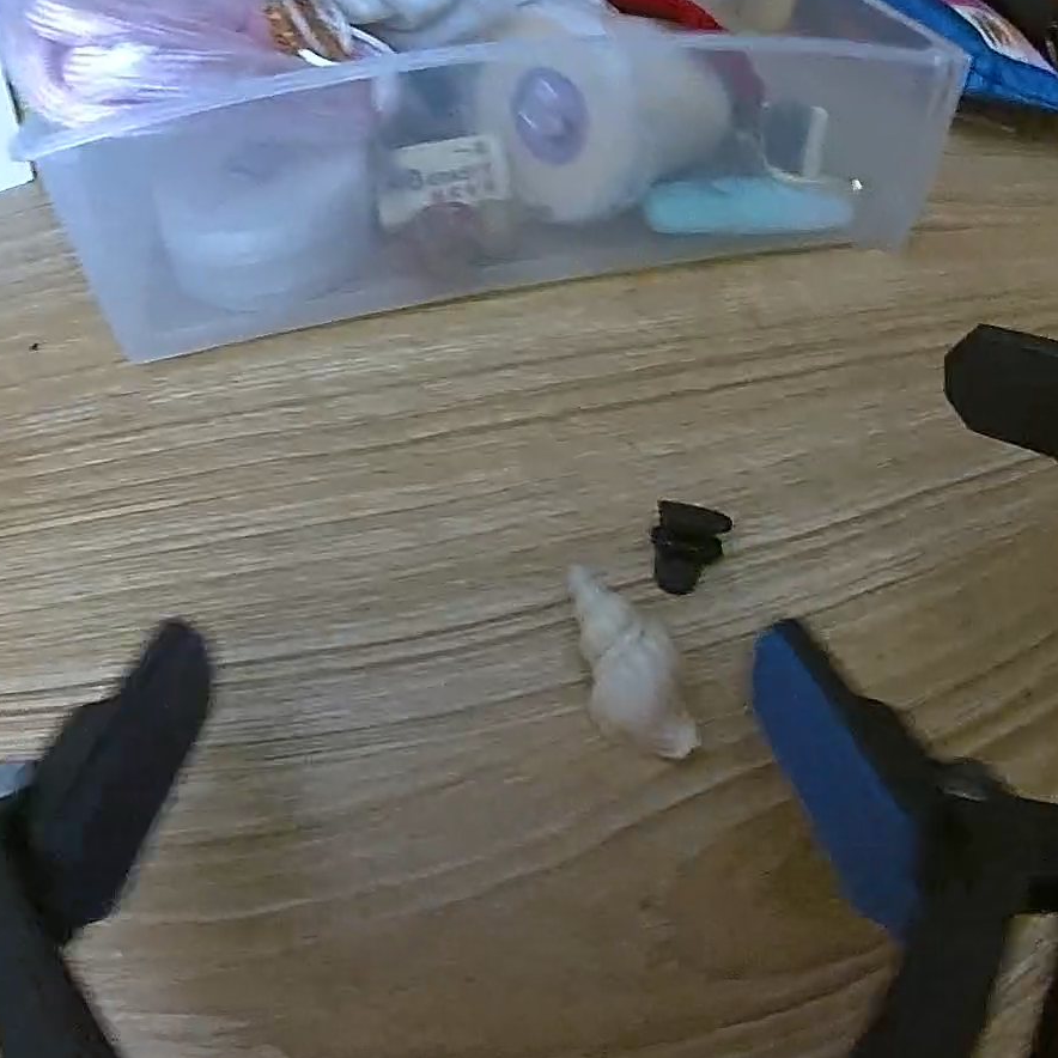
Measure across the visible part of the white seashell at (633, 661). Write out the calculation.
Real span ≈ 1.7 cm
Edge pixels: (586, 674), (677, 650)
Apparent span = √((677 - 586)² + (674 - 650)²) = 94 px
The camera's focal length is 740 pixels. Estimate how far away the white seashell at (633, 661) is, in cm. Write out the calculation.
Distance = focal length · real span / apparent span = 740 · 1.7 / 94 = 13.4 cm
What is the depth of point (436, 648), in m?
0.138
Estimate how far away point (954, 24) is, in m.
0.263
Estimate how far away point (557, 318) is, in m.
0.201
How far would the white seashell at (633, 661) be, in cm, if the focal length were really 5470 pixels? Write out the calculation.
Distance = focal length · real span / apparent span = 5470 · 1.7 / 94 = 98.9 cm
